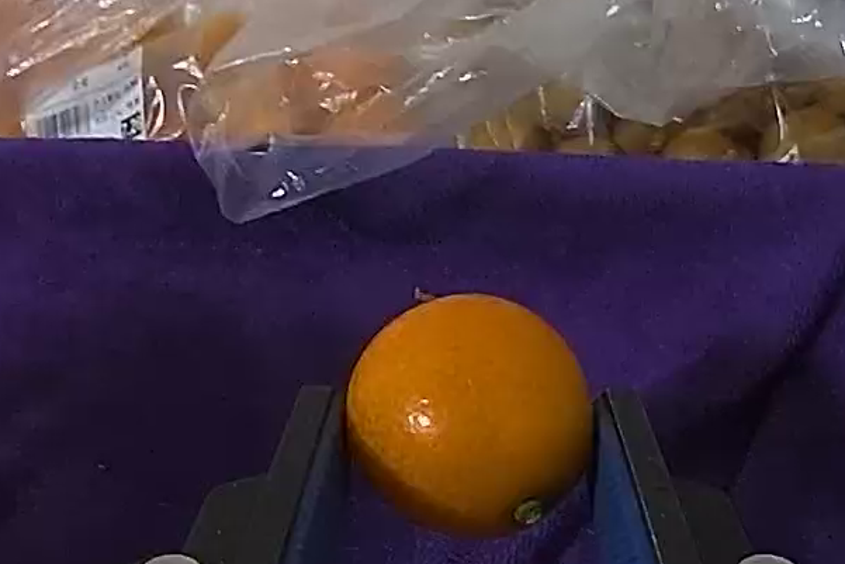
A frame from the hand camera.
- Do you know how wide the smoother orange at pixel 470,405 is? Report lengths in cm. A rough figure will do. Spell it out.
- Three centimetres
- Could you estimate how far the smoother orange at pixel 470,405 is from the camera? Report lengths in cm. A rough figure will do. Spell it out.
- Eleven centimetres
